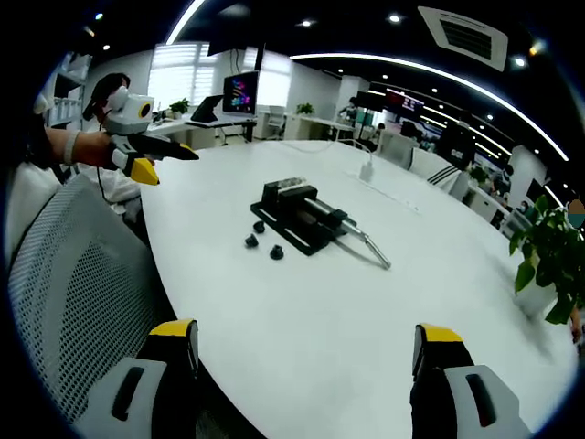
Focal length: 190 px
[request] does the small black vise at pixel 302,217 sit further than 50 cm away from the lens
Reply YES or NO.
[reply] NO
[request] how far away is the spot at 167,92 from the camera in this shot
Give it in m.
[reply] I'd say 2.346 m.
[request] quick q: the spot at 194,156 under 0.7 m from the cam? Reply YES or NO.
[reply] YES
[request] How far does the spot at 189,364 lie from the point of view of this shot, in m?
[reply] Looks like 0.060 m.
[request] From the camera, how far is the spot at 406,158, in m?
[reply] Looks like 1.004 m.
